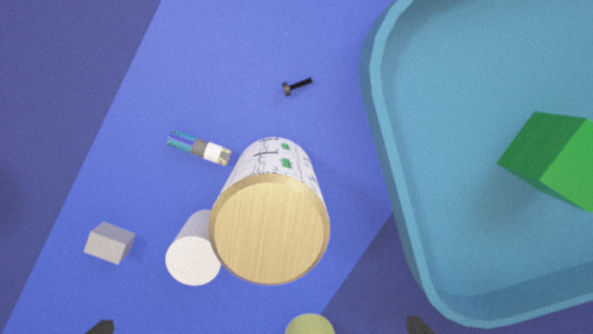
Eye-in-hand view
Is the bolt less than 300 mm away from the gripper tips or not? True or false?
true
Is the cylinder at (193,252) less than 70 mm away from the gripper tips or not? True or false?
false
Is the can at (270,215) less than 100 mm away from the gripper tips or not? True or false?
true
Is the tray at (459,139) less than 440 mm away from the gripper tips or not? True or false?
true
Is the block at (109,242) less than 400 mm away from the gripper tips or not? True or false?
true
